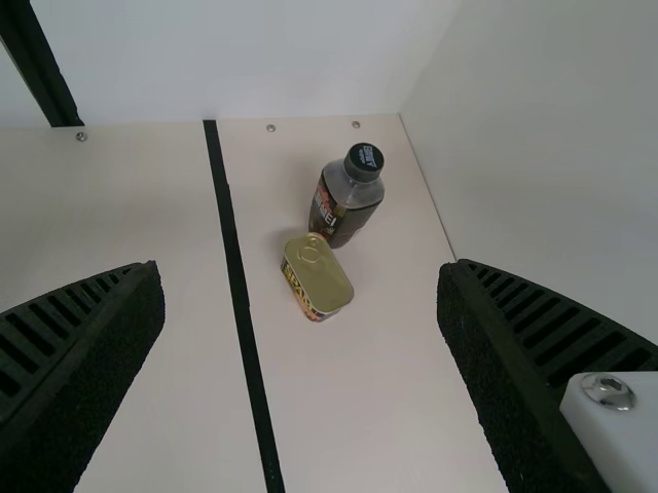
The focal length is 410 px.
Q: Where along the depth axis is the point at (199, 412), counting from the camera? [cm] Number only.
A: 43
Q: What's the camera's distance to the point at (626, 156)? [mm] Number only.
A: 354
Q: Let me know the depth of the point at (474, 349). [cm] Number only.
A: 9
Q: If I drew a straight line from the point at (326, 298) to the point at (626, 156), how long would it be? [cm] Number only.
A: 32
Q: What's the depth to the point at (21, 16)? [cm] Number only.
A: 40
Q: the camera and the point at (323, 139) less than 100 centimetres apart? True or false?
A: True.
